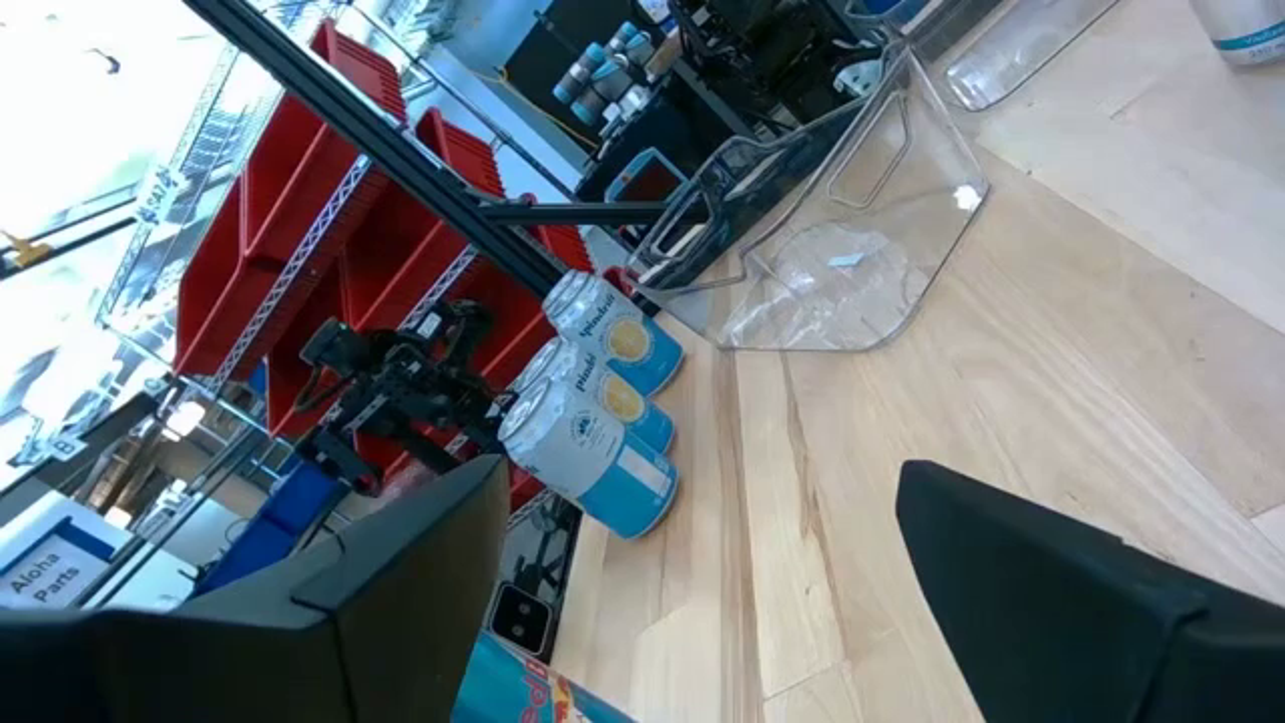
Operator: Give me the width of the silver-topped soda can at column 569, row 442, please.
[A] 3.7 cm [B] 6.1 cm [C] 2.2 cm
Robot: B
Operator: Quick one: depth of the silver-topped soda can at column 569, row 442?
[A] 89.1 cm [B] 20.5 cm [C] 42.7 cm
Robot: C
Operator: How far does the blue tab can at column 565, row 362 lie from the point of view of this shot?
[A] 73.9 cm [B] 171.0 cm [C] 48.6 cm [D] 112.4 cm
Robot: C
